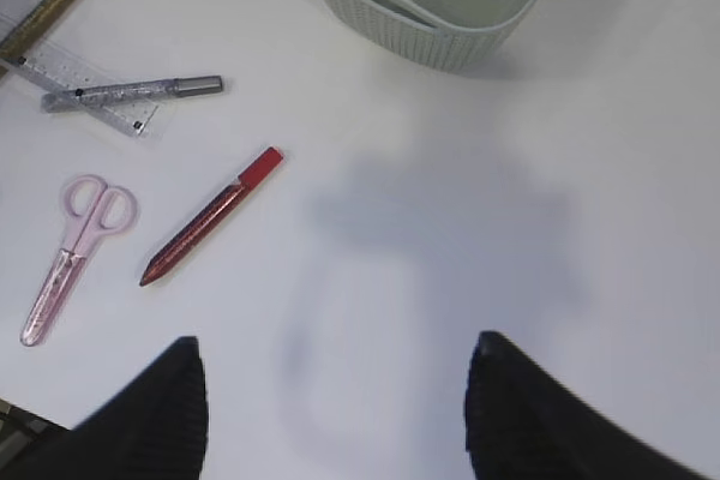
Q: Tell me the sideways offset of the basket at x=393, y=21 relative to the end effector.
A: Right: 4.2 centimeters.
Q: Figure out the distance from the fingertips to the pink scissors.
A: 34.5 centimeters.
Q: For the ruler, what's the left/right correction for the gripper?
A: Left: 20.2 centimeters.
Q: wrist view, how much up or down to line the jaws with the basket?
A: Up: 3.8 centimeters.
Q: How far forward must the end effector still travel before its fingertips draw level with the ruler?
A: 35.3 centimeters.
Q: How far is the basket in front of your fingers, counting only the direction they point?
A: 27.9 centimeters.
